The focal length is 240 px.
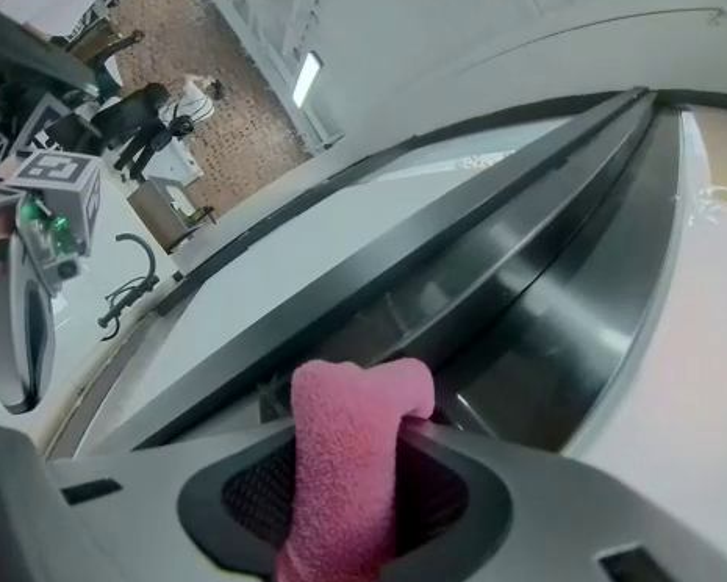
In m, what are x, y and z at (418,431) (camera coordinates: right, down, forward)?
(0.022, 0.054, 0.083)

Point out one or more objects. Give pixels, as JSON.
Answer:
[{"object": "brushed-metal strip", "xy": [582, 298]}]

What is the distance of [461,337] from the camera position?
0.131 meters

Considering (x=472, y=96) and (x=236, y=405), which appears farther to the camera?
(x=472, y=96)

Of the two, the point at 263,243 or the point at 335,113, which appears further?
the point at 335,113

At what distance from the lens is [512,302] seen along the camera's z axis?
141mm

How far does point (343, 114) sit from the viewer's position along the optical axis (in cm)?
236.3

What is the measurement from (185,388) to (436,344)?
18.9 cm

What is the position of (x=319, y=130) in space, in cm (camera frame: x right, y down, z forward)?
(-58.3, -225.7, 293.1)

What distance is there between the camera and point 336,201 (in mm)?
1213

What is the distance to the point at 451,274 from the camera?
13.8cm

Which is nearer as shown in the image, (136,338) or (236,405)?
(236,405)

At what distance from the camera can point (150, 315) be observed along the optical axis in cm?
131.1

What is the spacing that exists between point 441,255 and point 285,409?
5.42 inches

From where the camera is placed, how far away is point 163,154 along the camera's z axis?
221.3 centimetres

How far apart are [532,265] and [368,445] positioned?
0.146 metres

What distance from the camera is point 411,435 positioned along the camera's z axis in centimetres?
8.1

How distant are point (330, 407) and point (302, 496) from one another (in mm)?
40
